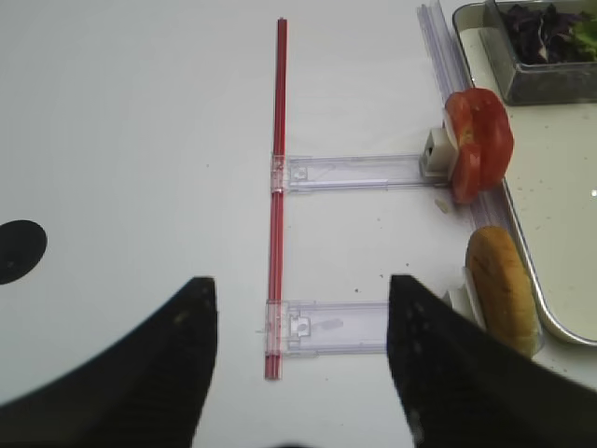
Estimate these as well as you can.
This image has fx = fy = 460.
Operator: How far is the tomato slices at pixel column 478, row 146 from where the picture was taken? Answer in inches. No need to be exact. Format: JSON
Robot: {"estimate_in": 14}
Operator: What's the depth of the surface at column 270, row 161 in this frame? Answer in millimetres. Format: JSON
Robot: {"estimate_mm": 418}
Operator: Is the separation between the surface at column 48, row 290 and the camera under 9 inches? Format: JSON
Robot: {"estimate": false}
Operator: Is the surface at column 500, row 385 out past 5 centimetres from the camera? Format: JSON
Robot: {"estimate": true}
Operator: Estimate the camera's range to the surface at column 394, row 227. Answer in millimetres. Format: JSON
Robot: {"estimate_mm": 374}
